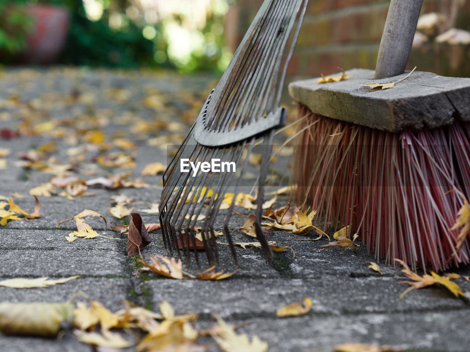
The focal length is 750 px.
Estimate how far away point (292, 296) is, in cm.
81.4
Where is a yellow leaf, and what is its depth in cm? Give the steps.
Position in the image: (427, 281)
Opposite edges: (401, 272), (465, 295)
Size in the image = √((465 − 401)² + (295 − 272)²) = 68 px
Physical size ≈ 7.6 cm
Distance = focal length × physical size ÷ size in the image = 750 × 7.6 ÷ 68 = 83.8 cm
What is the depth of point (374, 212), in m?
0.930
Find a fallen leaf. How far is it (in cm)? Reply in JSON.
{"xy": [32, 318], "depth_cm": 73.7}
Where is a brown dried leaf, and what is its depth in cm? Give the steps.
Position in the image: (136, 235)
Opposite edges: (135, 254), (138, 213)
Size in the image = √((138 − 135)² + (254 − 213)²) = 41 px
Physical size ≈ 5.1 cm
Distance = focal length × physical size ÷ size in the image = 750 × 5.1 ÷ 41 = 93.3 cm
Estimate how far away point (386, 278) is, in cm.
86.4
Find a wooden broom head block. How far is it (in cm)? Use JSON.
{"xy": [398, 99], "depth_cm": 84.1}
